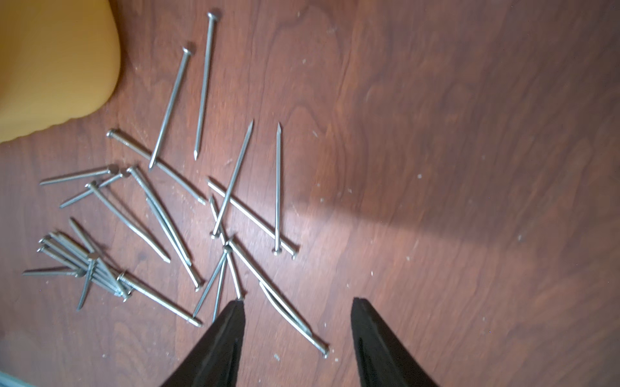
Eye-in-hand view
Query: Which would the camera see as farther away: the yellow storage box at (56, 67) or point (212, 189)?
Result: point (212, 189)
Query: Which would the camera see as farther away: point (240, 324) or point (389, 320)?
Result: point (389, 320)
Query: Which would the camera see as farther away: point (439, 299) or point (191, 324)?
Result: point (191, 324)
Query: depth of point (523, 160)
Use centimetres. Round it.
Result: 11 centimeters
